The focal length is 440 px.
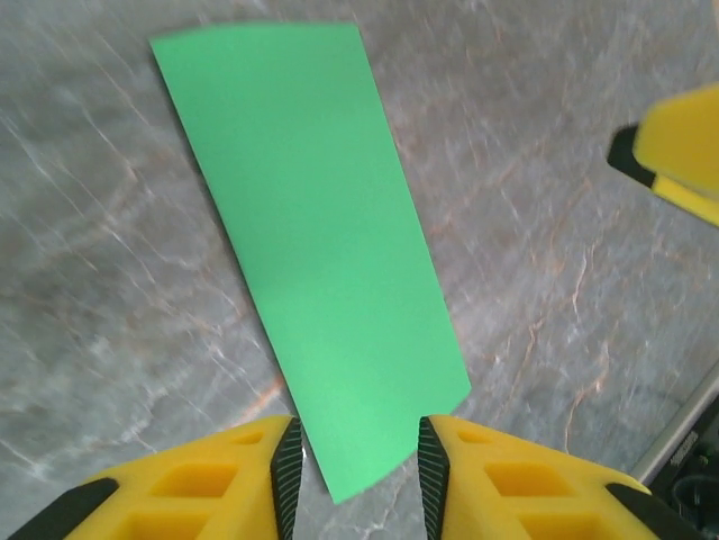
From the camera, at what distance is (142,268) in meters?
0.152

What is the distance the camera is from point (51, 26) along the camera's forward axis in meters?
0.140

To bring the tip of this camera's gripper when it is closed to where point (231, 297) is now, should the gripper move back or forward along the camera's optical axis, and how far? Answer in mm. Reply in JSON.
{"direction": "forward", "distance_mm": 75}

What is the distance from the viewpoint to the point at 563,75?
0.955 feet

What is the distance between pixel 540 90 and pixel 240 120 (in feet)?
0.660

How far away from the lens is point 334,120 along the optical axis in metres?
0.195

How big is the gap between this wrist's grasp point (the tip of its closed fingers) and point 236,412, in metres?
0.090

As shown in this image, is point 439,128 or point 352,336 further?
point 439,128

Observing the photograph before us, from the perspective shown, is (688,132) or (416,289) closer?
(688,132)

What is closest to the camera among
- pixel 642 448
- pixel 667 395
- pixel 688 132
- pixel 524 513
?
pixel 524 513

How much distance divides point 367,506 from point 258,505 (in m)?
0.154

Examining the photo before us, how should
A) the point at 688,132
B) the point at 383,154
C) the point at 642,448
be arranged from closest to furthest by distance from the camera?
1. the point at 688,132
2. the point at 383,154
3. the point at 642,448

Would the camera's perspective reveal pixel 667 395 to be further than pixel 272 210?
Yes

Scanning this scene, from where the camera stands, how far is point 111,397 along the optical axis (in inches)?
5.74

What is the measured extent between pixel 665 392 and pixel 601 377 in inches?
3.81

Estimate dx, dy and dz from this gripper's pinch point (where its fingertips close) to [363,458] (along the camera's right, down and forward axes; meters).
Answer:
(0.003, 0.049, 0.104)

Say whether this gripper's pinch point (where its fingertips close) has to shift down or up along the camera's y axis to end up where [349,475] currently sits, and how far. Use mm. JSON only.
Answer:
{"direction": "down", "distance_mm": 55}

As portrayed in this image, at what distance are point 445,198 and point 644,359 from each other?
230 mm

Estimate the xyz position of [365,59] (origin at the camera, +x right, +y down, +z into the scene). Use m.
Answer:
(0.005, -0.099, 0.206)

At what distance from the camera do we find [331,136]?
0.195m

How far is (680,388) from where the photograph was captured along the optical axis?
365mm

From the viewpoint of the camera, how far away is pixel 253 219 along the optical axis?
0.570 feet

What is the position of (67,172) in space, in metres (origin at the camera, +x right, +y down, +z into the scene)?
(-0.092, -0.032, 0.141)

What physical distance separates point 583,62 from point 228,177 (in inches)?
10.70

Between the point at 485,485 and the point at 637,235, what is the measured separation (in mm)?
343

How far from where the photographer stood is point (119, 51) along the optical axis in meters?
0.151

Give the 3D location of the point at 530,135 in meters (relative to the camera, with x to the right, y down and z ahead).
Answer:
(0.109, -0.083, 0.270)
